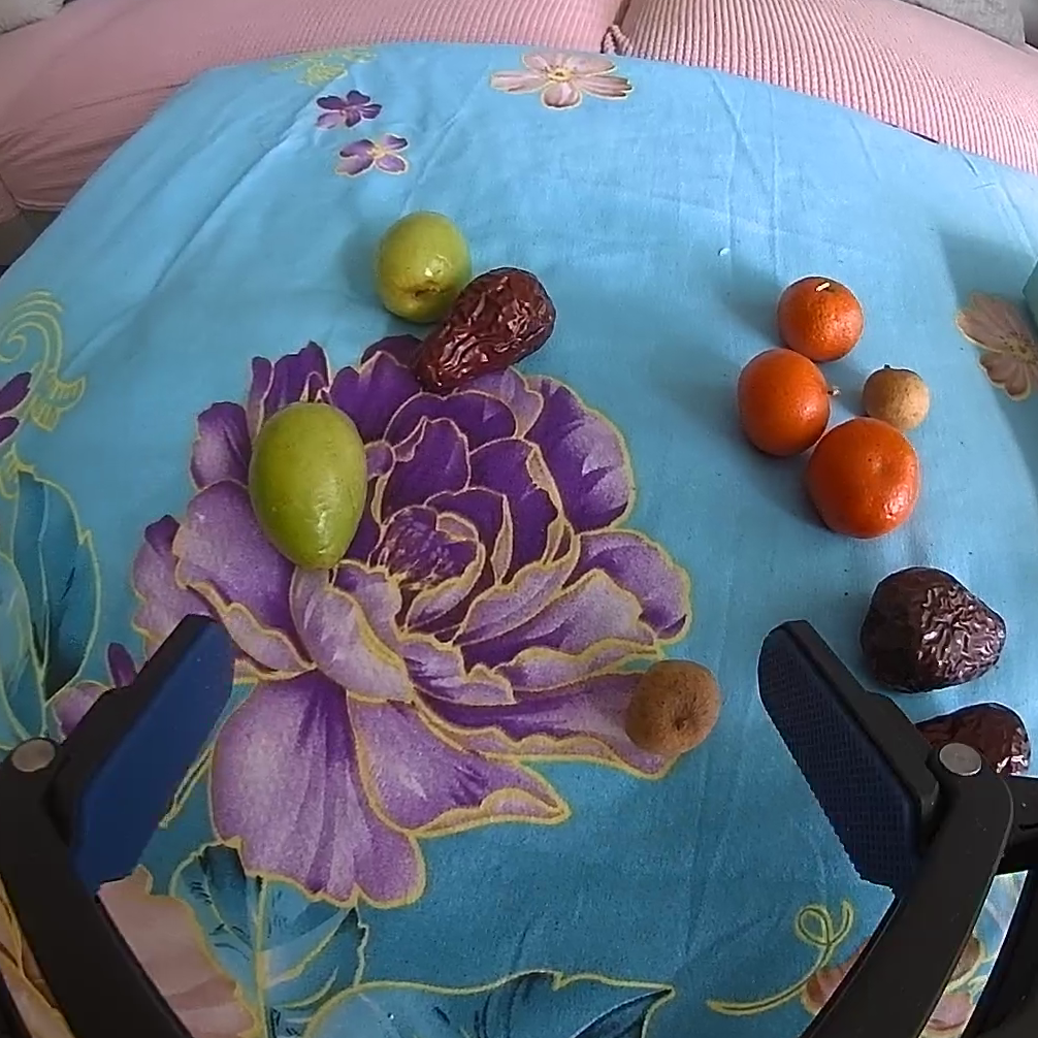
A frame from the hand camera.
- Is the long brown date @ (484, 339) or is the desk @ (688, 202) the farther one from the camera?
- The desk
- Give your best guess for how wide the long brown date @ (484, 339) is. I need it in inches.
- 1.2 in
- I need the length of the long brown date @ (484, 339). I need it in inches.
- 2.1 in
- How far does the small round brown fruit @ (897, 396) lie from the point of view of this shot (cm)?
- 19.5 cm
